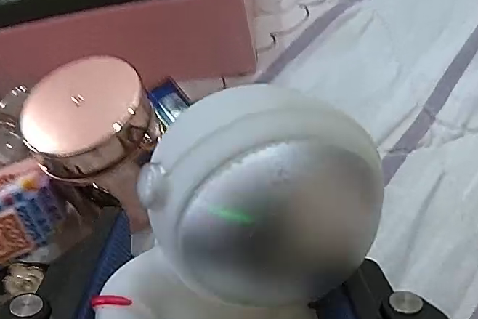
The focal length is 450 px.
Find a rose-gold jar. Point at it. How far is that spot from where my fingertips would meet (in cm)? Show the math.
Where the fingertips would meet: at (215, 232), depth ≈ 12.9 cm
Rose-gold jar: at (88, 123), depth ≈ 13.6 cm
Forward = object depth - fingertip depth = 13.6 - 12.9 = 0.7 cm
Right of the fingertips ≈ -3.9 cm
Down from the fingertips ≈ -3.2 cm
Distance = sqrt(forward^2 + right^2 + down^2) = sqrt(0.7^2 + (-3.9)^2 + (-3.2)^2) = 5.1 cm
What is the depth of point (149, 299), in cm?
8.4
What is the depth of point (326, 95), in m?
0.185
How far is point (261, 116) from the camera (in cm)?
7.7
